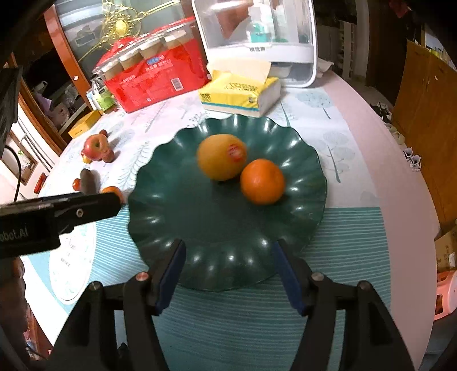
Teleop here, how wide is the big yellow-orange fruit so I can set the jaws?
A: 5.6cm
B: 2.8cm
A: 5.6cm

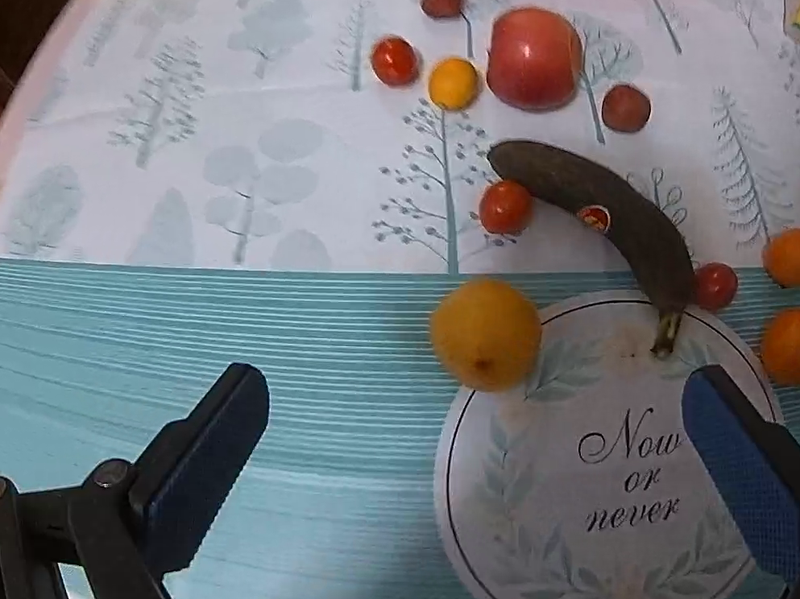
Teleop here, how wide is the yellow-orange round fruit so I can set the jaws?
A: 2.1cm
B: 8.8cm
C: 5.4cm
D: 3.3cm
C: 5.4cm

